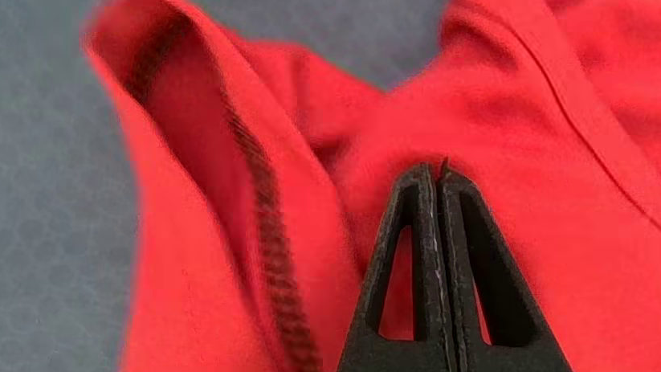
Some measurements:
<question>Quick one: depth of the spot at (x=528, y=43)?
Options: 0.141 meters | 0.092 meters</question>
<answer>0.141 meters</answer>
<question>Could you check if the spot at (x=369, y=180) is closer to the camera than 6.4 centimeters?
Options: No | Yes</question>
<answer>No</answer>
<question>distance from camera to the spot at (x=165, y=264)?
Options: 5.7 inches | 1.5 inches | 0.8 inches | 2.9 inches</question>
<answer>5.7 inches</answer>
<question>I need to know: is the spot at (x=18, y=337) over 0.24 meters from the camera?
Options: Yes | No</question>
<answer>No</answer>
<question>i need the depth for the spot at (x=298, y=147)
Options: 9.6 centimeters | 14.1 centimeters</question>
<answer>14.1 centimeters</answer>
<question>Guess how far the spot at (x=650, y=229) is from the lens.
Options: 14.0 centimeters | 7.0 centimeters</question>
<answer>14.0 centimeters</answer>
